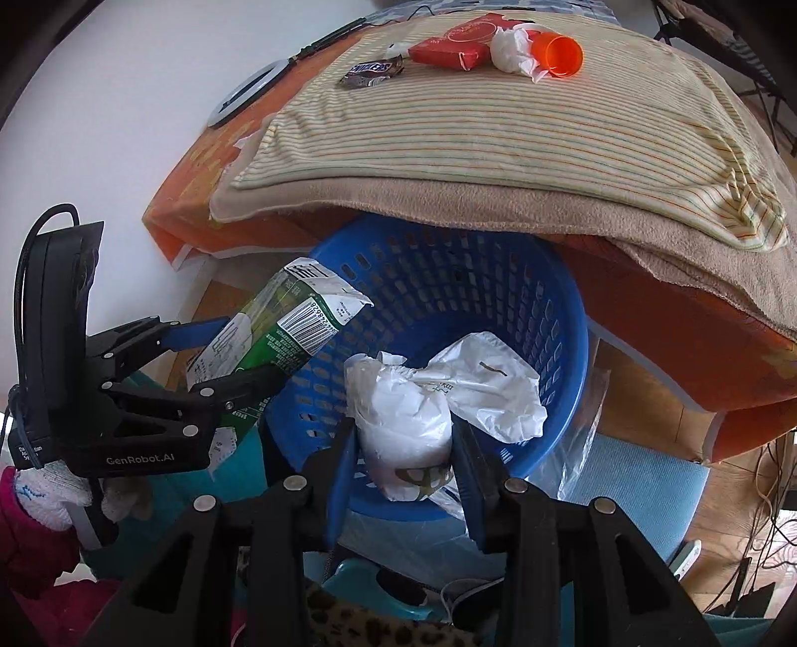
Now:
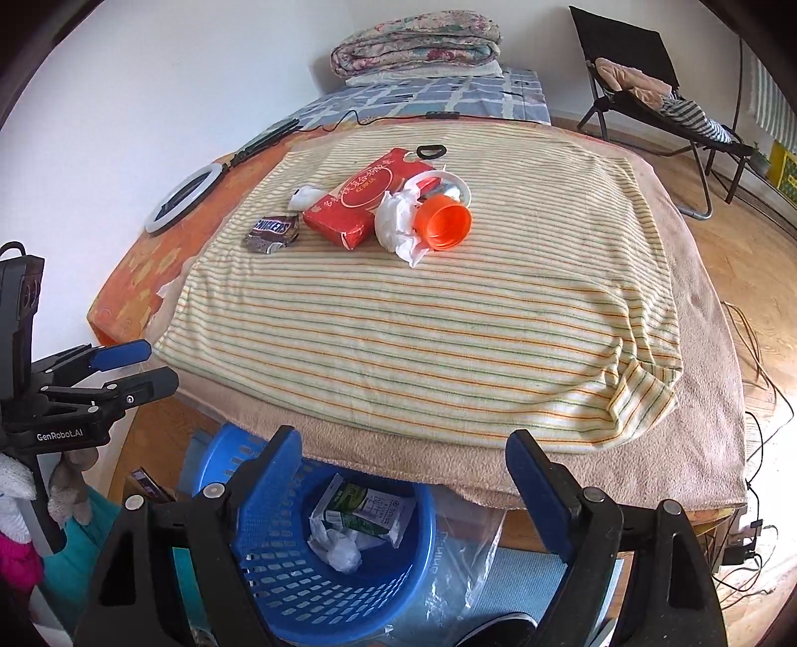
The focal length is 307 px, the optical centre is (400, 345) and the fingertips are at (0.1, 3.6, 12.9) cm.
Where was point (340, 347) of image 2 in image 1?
[475, 128]
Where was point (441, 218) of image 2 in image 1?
[557, 47]
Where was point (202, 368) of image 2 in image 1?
[300, 169]
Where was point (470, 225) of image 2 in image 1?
[582, 60]
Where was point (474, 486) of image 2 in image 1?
[647, 248]
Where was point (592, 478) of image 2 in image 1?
[743, 273]
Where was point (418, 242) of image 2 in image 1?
[537, 65]
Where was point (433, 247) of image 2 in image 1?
[551, 71]
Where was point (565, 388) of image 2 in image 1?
[699, 185]
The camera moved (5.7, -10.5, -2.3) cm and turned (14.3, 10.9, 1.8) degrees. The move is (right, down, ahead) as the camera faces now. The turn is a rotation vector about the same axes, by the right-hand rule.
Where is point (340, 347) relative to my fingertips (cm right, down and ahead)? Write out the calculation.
Match in image 1: (475, 128)
Lens distortion: too large to triangulate
Depth by eye ≈ 22.9 cm
Right of the camera = (x − centre x) × depth / focal length = (340 − 400) × 22.9 / 307 = -4.5 cm
Down from the camera = (y − centre y) × depth / focal length = (347 − 345) × 22.9 / 307 = 0.1 cm
From the fingertips = (right, down, depth) − fingertips = (-4.5, 0.1, 22.9) − (0.1, 3.6, 12.9) = (-4.6, -3.5, 10.0) cm
Would closing now pinch that exact spot? no
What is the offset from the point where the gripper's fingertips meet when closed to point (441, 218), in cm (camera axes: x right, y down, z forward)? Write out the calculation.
Match in image 1: (557, 47)
Lens distortion: too large to triangulate
Depth by eye ≈ 23.7 cm
Right of the camera ≈ 3.4 cm
Down from the camera ≈ -10.6 cm
From the fingertips = (right, down, depth) − fingertips = (3.4, -10.6, 23.7) − (0.1, 3.6, 12.9) = (3.3, -14.2, 10.8) cm
Would closing now pinch that exact spot? no
